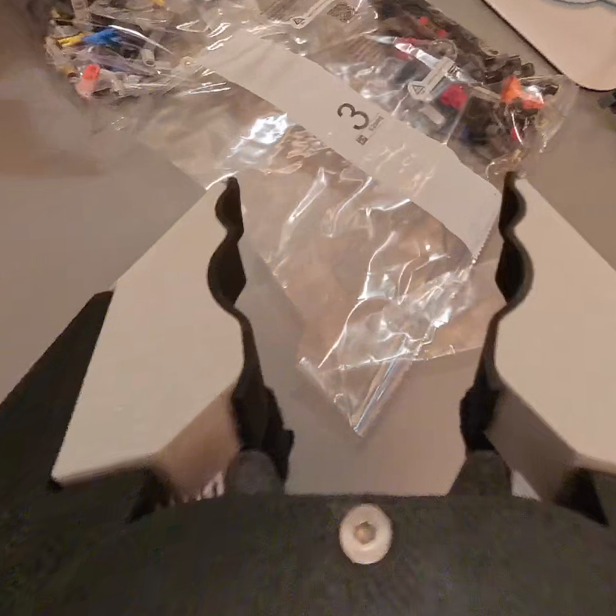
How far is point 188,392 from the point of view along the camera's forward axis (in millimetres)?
75

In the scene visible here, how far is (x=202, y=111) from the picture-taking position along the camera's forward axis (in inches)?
11.23

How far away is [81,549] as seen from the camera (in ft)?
0.203

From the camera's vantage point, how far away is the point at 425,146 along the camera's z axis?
9.69 inches

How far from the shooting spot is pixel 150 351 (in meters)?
0.082

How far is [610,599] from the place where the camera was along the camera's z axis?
48 millimetres

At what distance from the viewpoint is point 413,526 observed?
0.055 metres

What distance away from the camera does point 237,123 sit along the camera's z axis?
0.282m

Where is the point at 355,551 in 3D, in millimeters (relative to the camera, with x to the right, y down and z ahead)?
(6, 25, 55)

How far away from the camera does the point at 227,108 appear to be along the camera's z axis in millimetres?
285
